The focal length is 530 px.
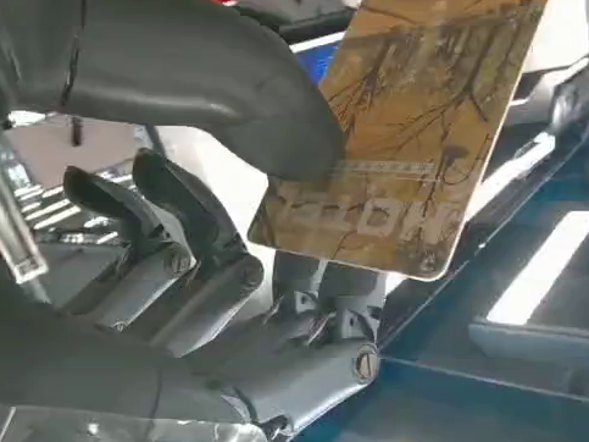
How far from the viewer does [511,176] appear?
436.1cm

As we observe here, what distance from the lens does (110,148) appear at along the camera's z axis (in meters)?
1.45

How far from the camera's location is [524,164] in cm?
445.8

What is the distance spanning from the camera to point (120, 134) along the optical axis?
1.48 meters

